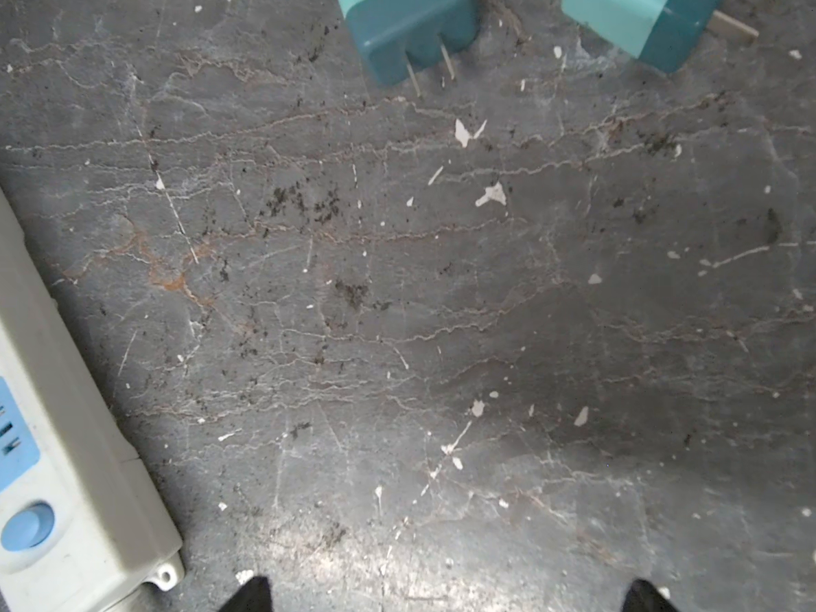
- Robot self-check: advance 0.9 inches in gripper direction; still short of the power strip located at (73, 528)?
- Yes.
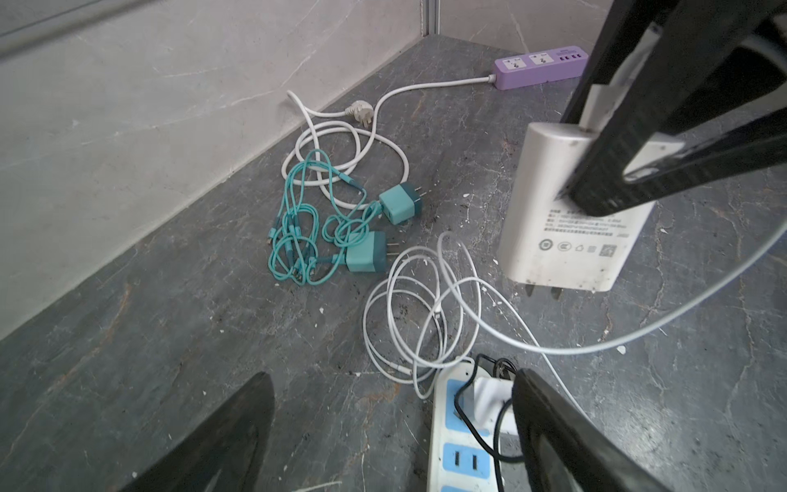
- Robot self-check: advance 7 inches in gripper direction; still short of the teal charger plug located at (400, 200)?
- Yes.
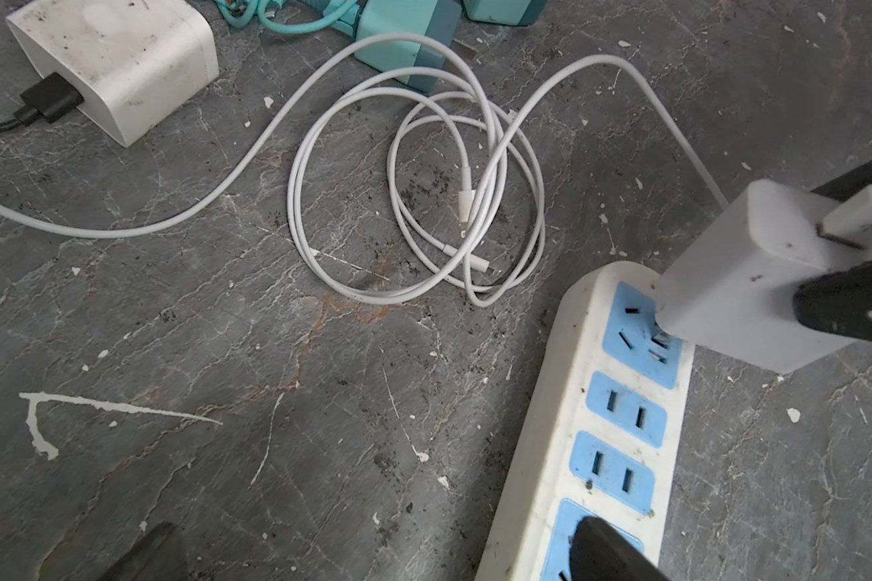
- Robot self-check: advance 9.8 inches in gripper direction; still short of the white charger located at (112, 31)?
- No.
